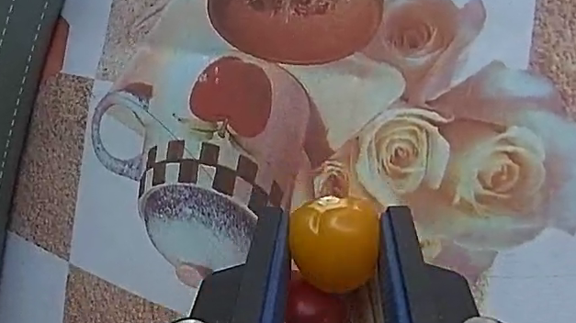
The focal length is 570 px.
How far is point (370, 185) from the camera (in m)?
0.14
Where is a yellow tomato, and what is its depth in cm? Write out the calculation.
Pixel: (332, 234)
Edges: (333, 196), (333, 293)
Size in pixels = 293 - 196 = 97 px
Actual size ≈ 2.1 cm
Distance from the camera = focal length × actual size / size in pixels = 570 × 2.1 / 97 = 12.3 cm
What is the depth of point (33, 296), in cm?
17.6
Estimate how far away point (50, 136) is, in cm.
18.2
